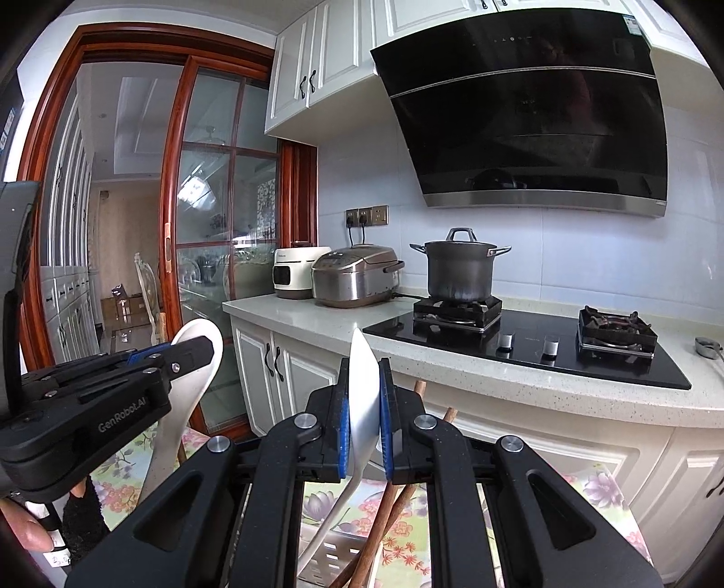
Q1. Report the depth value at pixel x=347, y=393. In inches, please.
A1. About 3.8 inches.

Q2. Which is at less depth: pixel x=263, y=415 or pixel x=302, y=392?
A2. Pixel x=302, y=392.

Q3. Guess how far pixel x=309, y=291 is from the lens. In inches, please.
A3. About 45.6 inches.

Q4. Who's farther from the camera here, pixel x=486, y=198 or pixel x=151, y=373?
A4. Pixel x=486, y=198.

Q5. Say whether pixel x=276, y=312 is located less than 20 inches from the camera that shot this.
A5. Nope.

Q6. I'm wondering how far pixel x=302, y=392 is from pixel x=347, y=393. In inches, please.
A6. About 33.0 inches.

